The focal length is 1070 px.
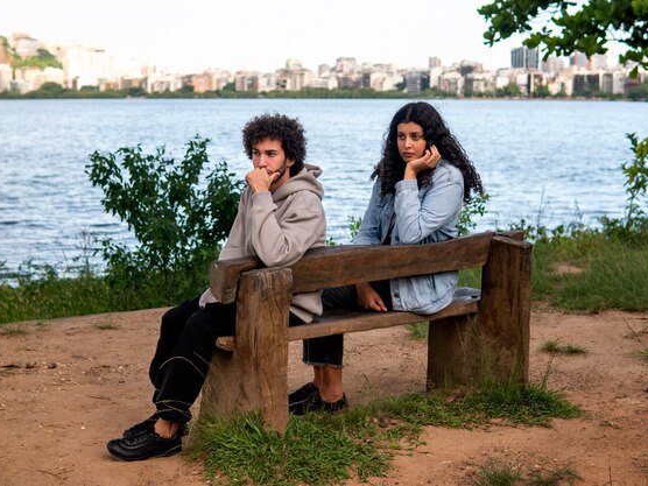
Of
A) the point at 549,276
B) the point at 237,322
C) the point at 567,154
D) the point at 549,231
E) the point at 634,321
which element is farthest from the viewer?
the point at 567,154

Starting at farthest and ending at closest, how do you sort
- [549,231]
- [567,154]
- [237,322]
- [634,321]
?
1. [567,154]
2. [549,231]
3. [634,321]
4. [237,322]

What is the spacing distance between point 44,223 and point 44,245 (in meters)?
3.43

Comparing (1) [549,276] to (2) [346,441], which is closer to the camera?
(2) [346,441]

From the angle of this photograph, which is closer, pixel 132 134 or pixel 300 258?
pixel 300 258

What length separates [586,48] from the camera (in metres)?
7.45

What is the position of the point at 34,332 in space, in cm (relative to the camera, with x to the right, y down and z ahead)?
(-202, 63, 753)

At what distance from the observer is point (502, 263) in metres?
5.48

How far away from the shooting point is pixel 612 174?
124ft

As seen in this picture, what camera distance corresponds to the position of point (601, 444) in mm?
5030

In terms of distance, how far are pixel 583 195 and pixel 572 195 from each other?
0.30m

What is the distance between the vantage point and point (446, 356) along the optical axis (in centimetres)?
570

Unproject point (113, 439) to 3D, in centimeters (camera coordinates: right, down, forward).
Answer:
(-95, 89, 488)

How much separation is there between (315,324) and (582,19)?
149 inches

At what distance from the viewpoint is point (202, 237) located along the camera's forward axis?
9464 mm

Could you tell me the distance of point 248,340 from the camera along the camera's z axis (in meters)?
4.64

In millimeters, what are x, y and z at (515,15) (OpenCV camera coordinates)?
(1525, -1807, 8532)

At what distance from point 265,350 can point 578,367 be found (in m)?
2.62

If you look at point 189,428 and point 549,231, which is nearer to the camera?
point 189,428

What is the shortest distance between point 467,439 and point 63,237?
16509 mm

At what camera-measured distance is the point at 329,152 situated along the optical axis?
45062 millimetres

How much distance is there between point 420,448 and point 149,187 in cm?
499

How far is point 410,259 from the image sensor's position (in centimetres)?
514
